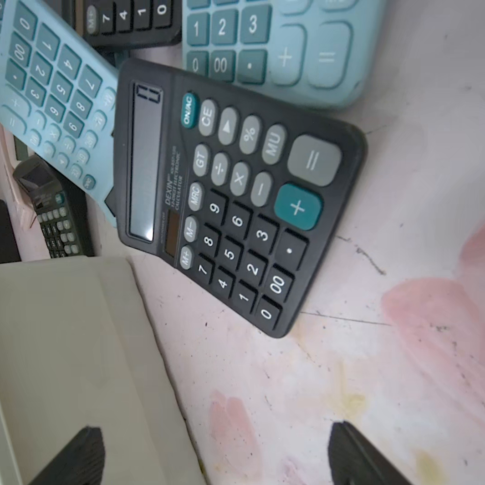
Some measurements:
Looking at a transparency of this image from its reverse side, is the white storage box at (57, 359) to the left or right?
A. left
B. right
B

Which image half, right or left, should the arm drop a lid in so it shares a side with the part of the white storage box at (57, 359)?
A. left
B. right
A

